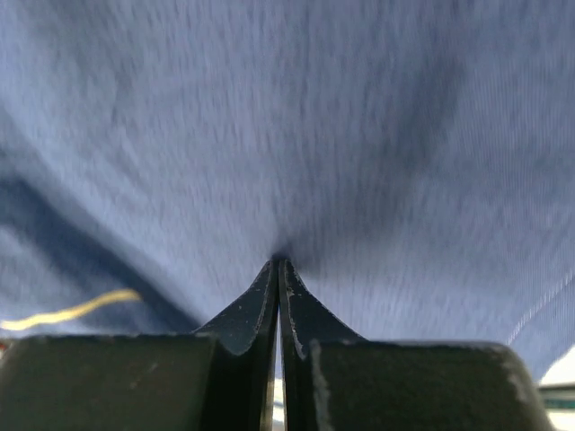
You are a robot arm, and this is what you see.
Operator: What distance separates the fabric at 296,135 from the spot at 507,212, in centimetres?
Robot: 6.6
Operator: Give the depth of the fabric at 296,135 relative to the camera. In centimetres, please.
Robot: 10.3
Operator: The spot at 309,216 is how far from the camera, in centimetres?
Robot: 12.6
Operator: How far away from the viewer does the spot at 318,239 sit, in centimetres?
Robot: 13.2
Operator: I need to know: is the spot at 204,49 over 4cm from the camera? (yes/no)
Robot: Yes
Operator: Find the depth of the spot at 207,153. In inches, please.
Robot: 4.6
